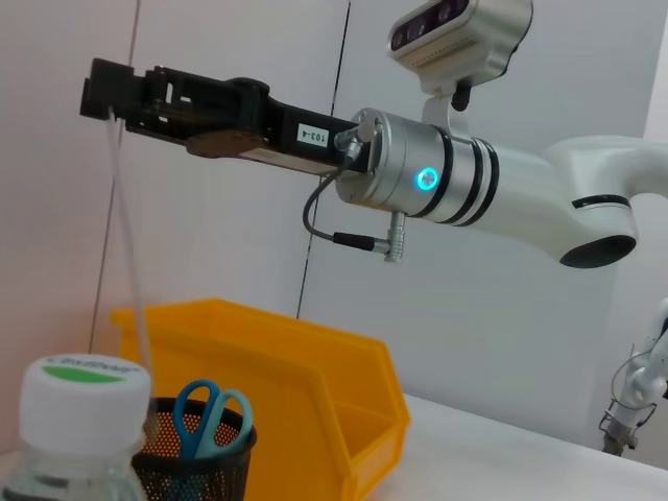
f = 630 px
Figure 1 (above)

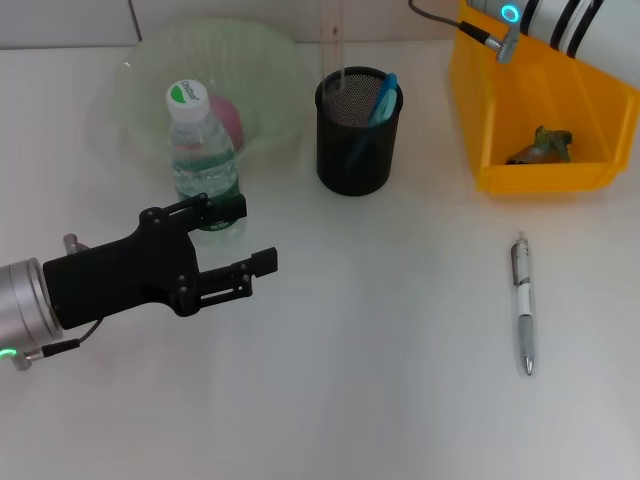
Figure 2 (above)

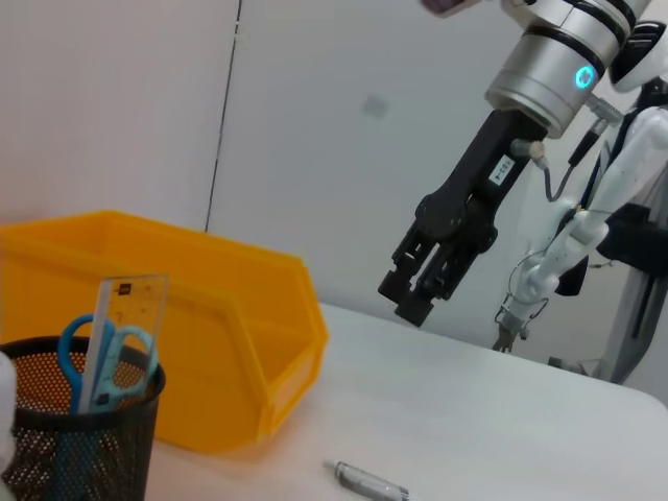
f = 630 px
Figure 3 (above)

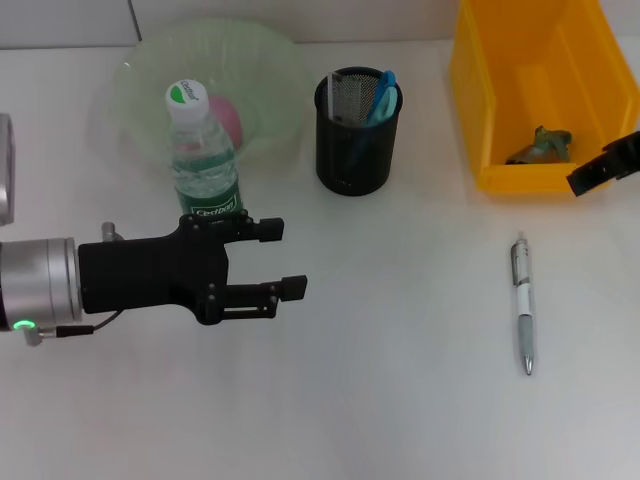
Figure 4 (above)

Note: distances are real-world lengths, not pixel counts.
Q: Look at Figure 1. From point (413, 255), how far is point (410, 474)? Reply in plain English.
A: Going straight from point (413, 255) to point (410, 474) covers 13.6 inches.
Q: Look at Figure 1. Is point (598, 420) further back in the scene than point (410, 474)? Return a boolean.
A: true
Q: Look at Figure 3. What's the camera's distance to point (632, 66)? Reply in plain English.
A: Point (632, 66) is at a depth of 72.6 inches.
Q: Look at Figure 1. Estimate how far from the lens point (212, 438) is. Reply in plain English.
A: Point (212, 438) sits 13.4 inches from the camera.
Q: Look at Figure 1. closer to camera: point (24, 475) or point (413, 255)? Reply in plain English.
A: Of point (24, 475) and point (413, 255), nearest the camera position is point (24, 475).
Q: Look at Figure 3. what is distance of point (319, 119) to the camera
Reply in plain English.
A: From the lens, point (319, 119) is about 32.1 inches away.
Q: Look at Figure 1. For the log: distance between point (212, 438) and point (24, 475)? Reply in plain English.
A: Between point (212, 438) and point (24, 475), the distance is 7.3 inches.
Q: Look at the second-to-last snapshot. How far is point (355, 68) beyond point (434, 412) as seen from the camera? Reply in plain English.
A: Relative to point (434, 412), point (355, 68) is further back by 9.0 inches.
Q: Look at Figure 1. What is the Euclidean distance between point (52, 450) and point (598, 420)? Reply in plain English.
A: Between point (52, 450) and point (598, 420), the distance is 86.1 inches.
